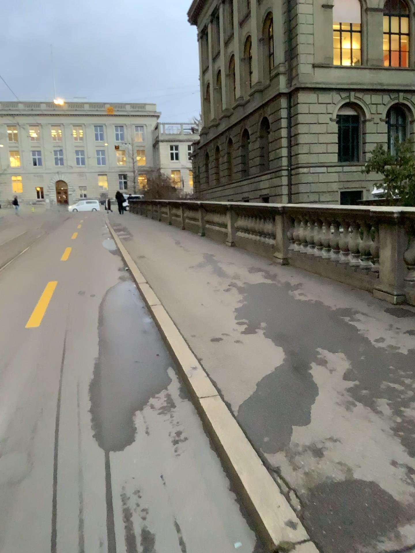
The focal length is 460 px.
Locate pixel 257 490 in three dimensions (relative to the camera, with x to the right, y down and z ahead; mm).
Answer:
(241, 1047, 2189)

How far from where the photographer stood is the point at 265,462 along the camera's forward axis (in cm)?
240

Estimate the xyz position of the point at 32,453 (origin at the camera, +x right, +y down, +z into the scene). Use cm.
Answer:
(-103, 109, 272)

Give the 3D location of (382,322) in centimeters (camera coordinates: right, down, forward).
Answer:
(176, 51, 460)

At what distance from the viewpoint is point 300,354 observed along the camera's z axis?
12.7ft

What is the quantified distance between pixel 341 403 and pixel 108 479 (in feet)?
4.94

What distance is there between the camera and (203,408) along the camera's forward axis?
3.11m

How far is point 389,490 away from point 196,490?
916 millimetres

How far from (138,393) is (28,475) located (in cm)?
111

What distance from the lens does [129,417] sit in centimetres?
312

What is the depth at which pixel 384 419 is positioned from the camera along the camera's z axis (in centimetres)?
273

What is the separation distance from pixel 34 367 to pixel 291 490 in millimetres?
2762

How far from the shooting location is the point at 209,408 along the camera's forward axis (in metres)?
3.07

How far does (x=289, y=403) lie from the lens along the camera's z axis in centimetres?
301

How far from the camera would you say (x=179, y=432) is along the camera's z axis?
291cm

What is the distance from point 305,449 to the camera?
248 centimetres
